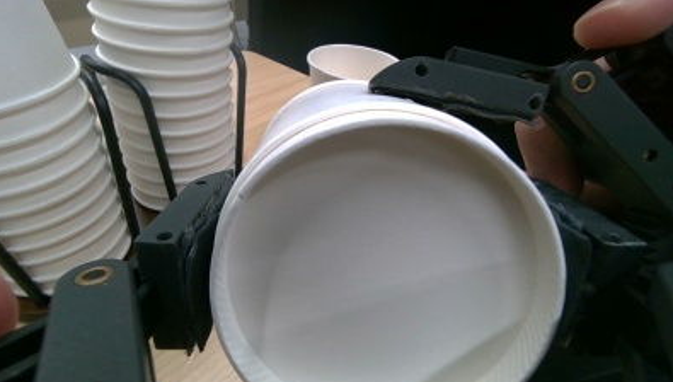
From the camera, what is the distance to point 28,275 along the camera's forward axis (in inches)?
8.09

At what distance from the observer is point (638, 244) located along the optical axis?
0.071m

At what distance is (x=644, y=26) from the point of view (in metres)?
0.089

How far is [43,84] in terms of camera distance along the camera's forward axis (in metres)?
0.166

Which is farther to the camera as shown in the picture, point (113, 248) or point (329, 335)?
point (113, 248)

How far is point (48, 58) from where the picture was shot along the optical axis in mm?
168

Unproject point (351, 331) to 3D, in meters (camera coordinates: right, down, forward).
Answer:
(0.003, 0.031, 0.081)

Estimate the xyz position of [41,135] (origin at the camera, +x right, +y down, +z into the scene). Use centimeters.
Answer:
(-14.0, -2.6, 17.0)

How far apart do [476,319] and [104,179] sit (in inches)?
8.75

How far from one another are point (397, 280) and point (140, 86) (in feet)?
0.691

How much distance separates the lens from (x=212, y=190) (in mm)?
89

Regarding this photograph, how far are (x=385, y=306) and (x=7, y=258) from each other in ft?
0.705

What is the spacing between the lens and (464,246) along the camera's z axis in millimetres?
76

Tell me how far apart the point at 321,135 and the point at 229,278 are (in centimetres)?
3.6

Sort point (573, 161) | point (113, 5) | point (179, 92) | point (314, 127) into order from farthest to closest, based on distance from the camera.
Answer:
point (179, 92), point (113, 5), point (573, 161), point (314, 127)

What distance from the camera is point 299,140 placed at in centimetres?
6.8

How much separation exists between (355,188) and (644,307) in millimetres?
56

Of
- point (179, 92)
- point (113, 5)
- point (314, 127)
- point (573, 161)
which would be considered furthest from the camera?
point (179, 92)

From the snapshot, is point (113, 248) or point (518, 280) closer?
point (518, 280)

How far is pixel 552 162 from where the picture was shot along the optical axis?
0.376 ft

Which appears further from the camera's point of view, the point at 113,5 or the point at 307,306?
the point at 113,5

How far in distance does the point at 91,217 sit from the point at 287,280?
19.3 cm

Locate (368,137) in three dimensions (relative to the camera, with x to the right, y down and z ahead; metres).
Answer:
(0.006, -0.010, 0.070)
